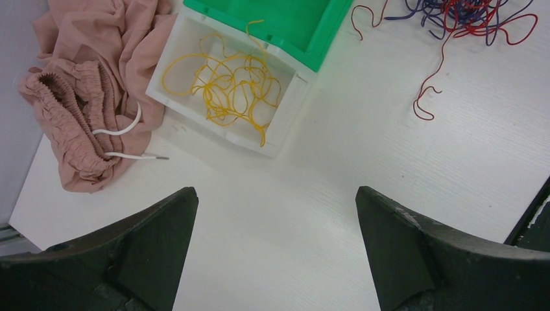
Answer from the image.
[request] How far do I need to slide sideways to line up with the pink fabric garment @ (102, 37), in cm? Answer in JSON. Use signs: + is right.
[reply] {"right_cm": -25.1}
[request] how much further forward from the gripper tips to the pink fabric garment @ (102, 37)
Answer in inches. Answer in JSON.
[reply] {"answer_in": 12.1}
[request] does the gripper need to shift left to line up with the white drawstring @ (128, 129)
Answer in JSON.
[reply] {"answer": true}
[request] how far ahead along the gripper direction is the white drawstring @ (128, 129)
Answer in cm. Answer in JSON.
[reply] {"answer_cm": 20.3}
